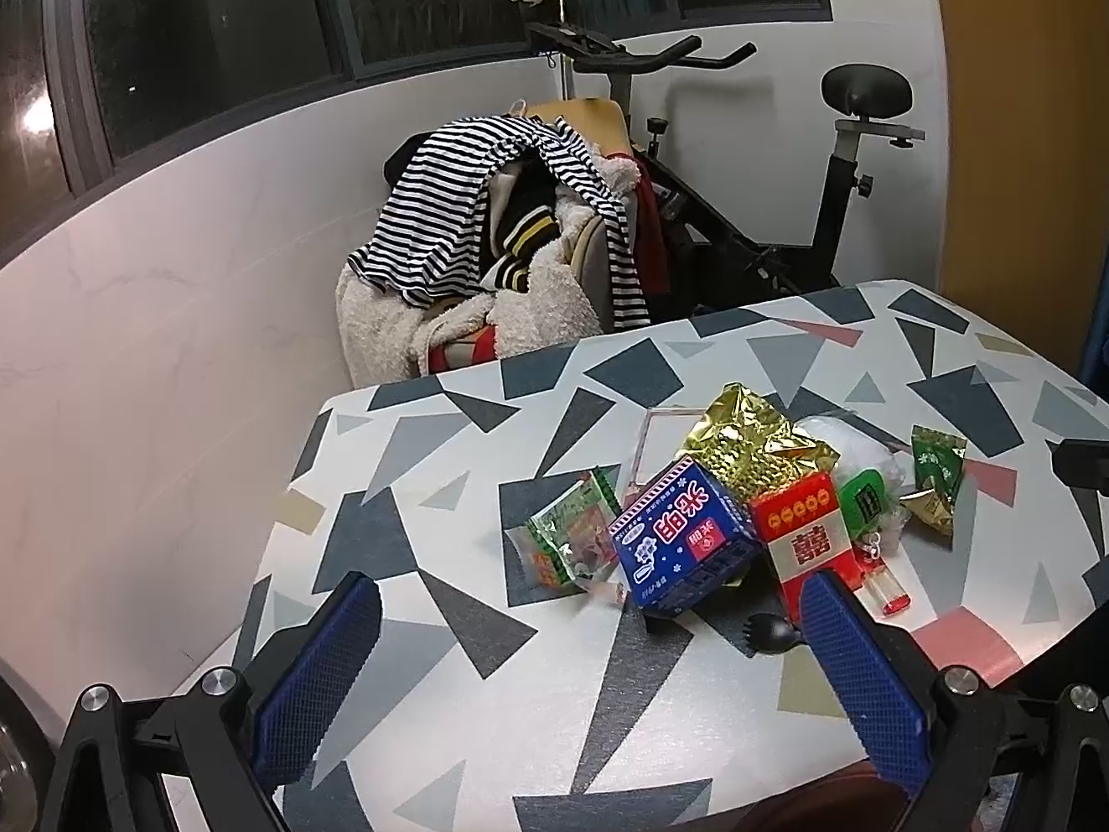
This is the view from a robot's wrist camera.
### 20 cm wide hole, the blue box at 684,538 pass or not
Yes.

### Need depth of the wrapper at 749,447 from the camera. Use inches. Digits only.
14.5

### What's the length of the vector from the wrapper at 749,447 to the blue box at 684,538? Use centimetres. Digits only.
9.4

